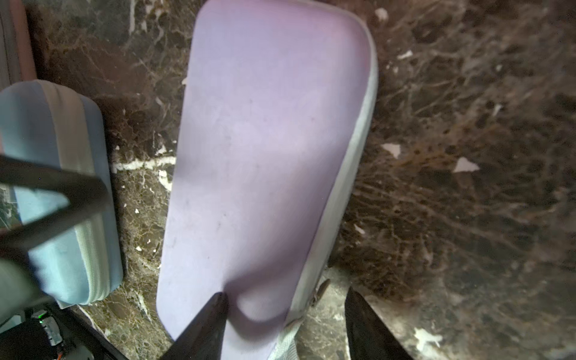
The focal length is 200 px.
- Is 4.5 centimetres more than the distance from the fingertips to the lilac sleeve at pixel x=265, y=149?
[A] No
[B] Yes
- A
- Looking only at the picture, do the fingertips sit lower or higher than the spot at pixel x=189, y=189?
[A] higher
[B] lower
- B
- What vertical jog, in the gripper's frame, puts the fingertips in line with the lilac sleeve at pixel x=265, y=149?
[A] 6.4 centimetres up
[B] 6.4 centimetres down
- A
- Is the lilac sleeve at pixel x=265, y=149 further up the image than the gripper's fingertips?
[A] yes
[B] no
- A
